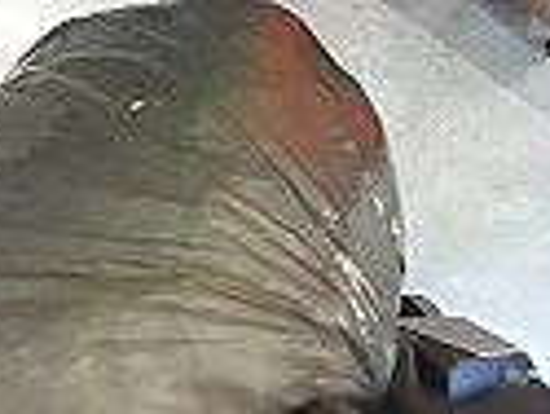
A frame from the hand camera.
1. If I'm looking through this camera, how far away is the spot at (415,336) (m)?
approximately 0.559 m
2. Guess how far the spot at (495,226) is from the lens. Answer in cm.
approximately 111.0 cm
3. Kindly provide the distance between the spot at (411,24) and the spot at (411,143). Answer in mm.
approximately 252 mm
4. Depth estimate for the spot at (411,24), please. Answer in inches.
approximately 33.9 in
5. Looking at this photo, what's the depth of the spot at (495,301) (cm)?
approximately 113.4 cm
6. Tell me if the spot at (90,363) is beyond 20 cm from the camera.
no
